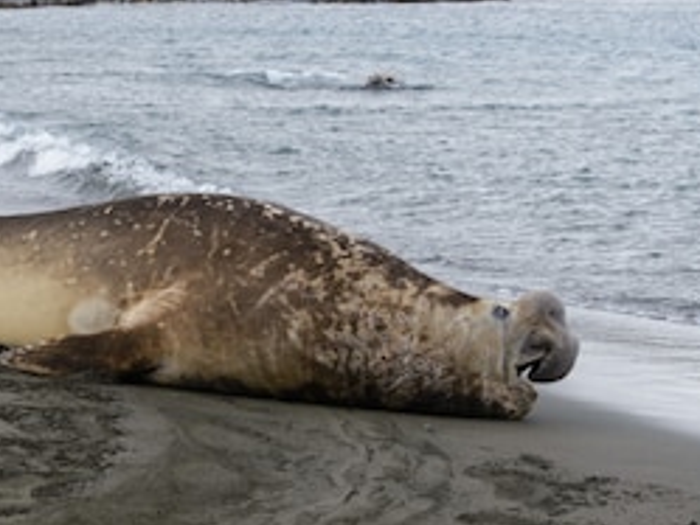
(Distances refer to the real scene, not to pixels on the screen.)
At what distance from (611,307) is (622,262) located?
5.88 feet

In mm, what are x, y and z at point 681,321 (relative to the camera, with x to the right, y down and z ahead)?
(1907, 340, 11703)

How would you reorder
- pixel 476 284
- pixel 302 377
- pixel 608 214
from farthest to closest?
pixel 608 214 → pixel 476 284 → pixel 302 377

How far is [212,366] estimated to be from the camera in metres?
8.39

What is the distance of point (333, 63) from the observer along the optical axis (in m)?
38.5

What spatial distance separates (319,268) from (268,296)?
0.91ft

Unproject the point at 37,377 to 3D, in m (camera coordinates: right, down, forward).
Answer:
(-1.28, 0.47, 8.17)

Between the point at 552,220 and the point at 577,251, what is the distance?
167cm

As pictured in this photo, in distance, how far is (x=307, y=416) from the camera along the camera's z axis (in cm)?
802

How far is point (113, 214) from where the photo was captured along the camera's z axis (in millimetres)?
9083

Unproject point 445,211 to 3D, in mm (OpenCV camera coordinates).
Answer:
(771, -410, 16325)

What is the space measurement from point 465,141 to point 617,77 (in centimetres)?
1226

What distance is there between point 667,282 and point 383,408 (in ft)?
16.8

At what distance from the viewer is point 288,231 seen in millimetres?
8819

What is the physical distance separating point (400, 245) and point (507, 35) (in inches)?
1390

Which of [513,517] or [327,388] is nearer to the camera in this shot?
[513,517]

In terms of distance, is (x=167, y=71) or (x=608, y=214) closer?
(x=608, y=214)

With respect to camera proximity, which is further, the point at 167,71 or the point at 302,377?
the point at 167,71

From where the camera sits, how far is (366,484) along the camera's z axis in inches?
266

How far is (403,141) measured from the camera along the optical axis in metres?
22.6

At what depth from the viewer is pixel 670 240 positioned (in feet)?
49.3

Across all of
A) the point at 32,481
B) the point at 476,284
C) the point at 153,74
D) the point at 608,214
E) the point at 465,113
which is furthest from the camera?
the point at 153,74

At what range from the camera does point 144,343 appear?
329 inches
